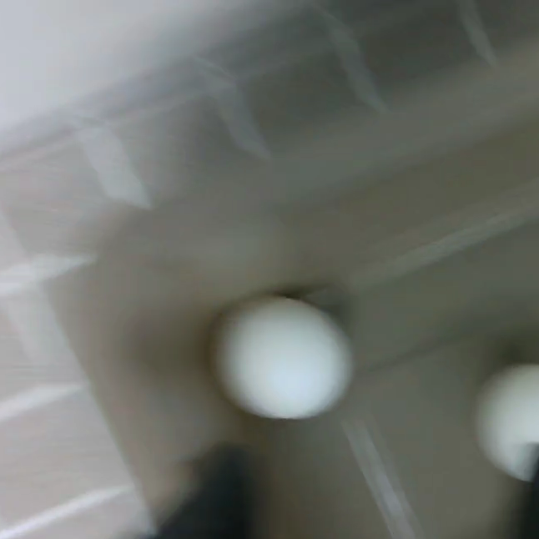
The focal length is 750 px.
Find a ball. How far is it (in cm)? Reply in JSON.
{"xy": [283, 360], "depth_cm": 24.2}
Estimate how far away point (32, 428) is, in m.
0.27
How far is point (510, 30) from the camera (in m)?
0.29
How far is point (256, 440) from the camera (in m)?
0.27
